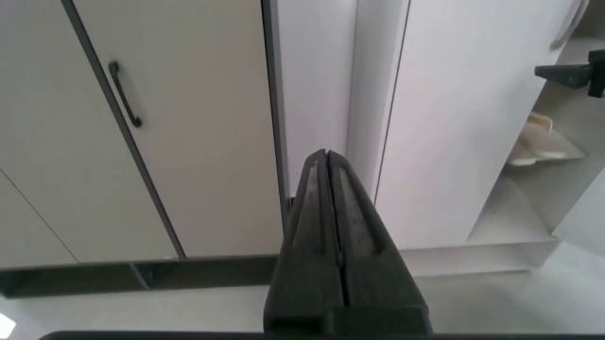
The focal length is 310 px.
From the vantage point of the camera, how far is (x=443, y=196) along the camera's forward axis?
23.97 inches

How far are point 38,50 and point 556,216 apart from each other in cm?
100.4

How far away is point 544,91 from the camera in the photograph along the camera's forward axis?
70.3cm

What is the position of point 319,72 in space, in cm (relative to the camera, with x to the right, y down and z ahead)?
(4.9, -23.1, 69.8)

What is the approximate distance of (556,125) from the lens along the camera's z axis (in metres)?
0.68

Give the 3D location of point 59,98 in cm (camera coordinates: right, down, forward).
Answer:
(-34.2, -11.0, 44.2)

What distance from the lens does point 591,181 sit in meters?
0.60

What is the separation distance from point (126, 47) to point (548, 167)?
2.883ft

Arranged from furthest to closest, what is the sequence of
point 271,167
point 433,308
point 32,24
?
point 433,308
point 271,167
point 32,24

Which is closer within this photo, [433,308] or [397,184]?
[397,184]

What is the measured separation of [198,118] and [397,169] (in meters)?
0.35

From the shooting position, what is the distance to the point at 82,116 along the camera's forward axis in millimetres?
461

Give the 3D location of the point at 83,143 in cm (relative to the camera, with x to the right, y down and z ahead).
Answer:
(-33.9, -5.1, 48.9)

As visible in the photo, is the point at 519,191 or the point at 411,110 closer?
the point at 411,110

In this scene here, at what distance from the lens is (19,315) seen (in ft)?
2.40

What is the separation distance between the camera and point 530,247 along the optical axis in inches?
31.33

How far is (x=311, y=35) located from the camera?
65.1cm

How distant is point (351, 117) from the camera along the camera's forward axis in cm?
72.6

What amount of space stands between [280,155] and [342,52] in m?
0.30

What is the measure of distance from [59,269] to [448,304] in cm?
95.1

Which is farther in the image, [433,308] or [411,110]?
[433,308]

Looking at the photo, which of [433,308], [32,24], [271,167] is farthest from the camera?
[433,308]

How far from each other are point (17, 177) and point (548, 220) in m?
1.09
